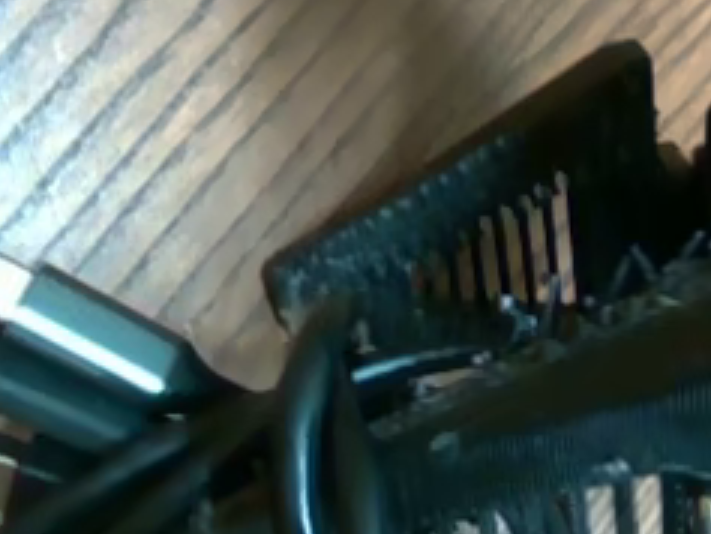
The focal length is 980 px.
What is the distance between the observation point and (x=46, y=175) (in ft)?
0.551

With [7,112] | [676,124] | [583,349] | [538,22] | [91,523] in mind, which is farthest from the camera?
[676,124]

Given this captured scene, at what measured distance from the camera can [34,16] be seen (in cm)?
16.7

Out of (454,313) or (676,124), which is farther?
(676,124)

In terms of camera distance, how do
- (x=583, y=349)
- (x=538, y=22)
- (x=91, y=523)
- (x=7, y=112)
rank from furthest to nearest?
(x=538, y=22), (x=7, y=112), (x=91, y=523), (x=583, y=349)

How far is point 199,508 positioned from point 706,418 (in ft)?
0.205

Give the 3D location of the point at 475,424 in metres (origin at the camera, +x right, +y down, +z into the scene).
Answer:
(0.012, 0.016, 0.098)

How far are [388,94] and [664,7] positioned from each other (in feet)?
0.283

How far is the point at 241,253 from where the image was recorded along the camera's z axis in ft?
0.608

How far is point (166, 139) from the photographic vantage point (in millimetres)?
178

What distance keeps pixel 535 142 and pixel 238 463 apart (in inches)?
3.13

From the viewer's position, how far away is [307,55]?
19.3 centimetres

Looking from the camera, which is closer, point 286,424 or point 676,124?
point 286,424

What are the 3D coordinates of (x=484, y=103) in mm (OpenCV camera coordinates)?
(28, -36, 215)

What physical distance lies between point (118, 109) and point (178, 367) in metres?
0.065

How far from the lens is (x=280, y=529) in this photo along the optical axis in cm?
9.6

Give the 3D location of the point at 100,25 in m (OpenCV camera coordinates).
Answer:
(-0.044, -0.042, 0.173)

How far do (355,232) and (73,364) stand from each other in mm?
64

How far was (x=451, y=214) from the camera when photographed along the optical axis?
0.562 ft

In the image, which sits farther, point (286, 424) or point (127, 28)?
point (127, 28)

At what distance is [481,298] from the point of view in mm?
174

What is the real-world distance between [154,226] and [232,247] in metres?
0.015

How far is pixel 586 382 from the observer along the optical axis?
9.2 centimetres
